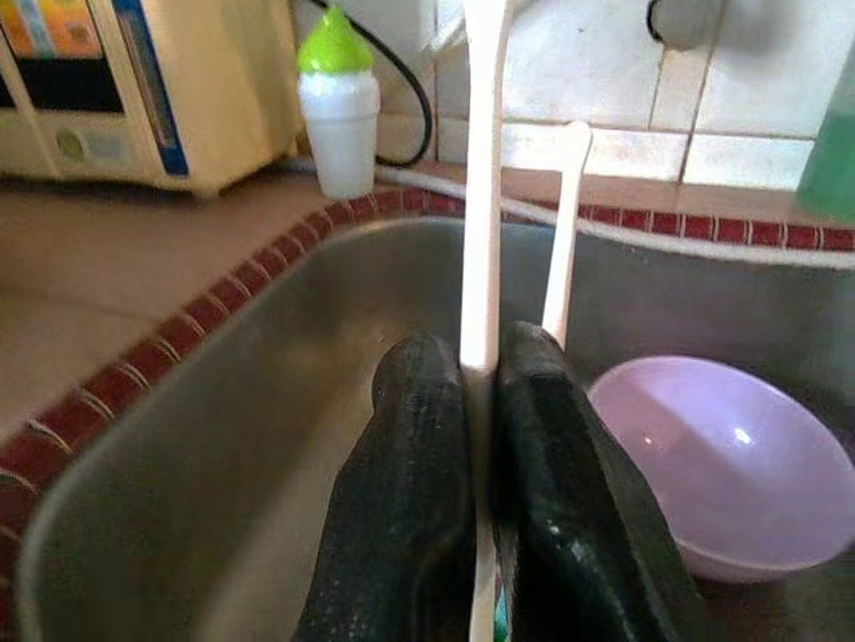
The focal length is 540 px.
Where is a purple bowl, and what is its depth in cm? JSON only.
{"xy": [730, 462], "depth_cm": 32.5}
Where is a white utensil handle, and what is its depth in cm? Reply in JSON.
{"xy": [481, 201], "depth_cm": 8.9}
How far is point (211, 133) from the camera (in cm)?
33.5
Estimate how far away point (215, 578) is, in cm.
28.2
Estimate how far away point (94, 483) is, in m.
0.20
